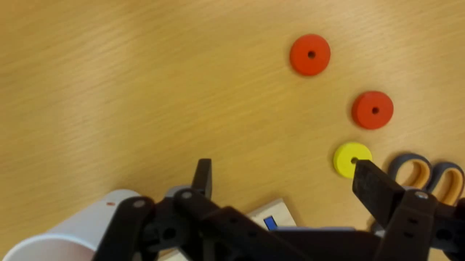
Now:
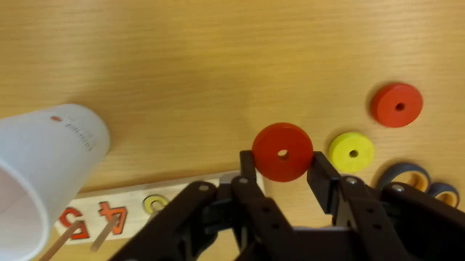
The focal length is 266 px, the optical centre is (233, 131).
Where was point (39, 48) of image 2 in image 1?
[82, 153]
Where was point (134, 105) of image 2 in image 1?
[164, 175]
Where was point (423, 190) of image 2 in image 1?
[428, 173]
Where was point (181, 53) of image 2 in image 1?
[191, 123]
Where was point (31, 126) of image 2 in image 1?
[95, 213]
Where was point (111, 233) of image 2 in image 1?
out of view
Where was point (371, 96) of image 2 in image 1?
[349, 108]
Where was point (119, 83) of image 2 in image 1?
[149, 162]
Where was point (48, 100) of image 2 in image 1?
[96, 193]
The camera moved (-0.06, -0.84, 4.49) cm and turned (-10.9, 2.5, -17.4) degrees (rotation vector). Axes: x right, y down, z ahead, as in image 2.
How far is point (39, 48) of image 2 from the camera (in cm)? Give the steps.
In image 1: (82, 153)
Lens distortion: small
Corrected for the turn = (82, 153) rotated by (10.9, -2.5, 17.4) degrees = (71, 53)
Disparity in x = 71 − 39 = 32 px
Pixels from centre = 71 − 233 = -162 px
Depth = (focal length × move right − pixels from centre × move ahead) / disparity = (266 × (-0.06) − (-162) × 4.49) / 32 = (-15.96 − (-727.38)) / 32 = 711.42 / 32 = 22.2 cm
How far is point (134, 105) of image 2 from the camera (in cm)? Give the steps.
In image 1: (164, 175)
Lens distortion: small
Corrected for the turn = (164, 175) rotated by (10.9, -2.5, 17.4) degrees = (150, 100)
Disparity in x = 150 − 134 = 16 px
Pixels from centre = 150 − 233 = -83 px
Depth = (focal length × move right − pixels from centre × move ahead) / disparity = (266 × (-0.06) − (-83) × 4.49) / 16 = (-15.96 − (-372.67)) / 16 = 356.71 / 16 = 22.3 cm
